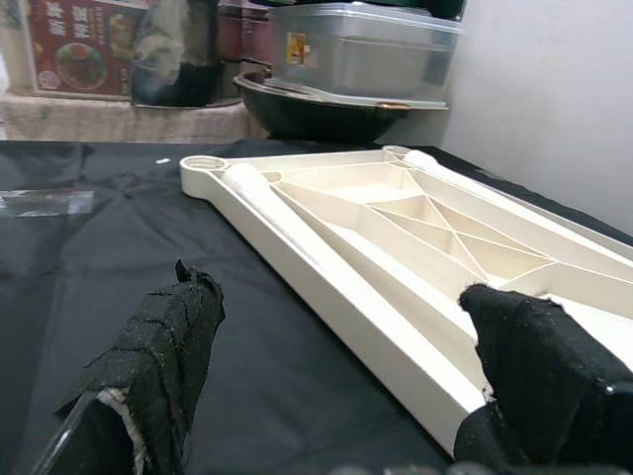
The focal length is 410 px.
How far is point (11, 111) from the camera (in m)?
0.714
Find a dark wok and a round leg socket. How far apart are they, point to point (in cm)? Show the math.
Dark wok: pixel (316, 109), depth ~ 65.4 cm
Round leg socket: pixel (202, 163), depth ~ 43.7 cm
Difference in the image plane ~ 17.7 cm
Depth difference = 65.4 - 43.7 = 21.7 cm
Total distance = sqrt(difference in the image plane**2 + depth difference**2) = sqrt(17.7**2 + 21.7**2) = 28.0 cm
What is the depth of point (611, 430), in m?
0.060
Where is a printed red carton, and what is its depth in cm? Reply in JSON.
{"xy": [74, 49], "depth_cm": 73.7}
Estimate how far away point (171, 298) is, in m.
0.082
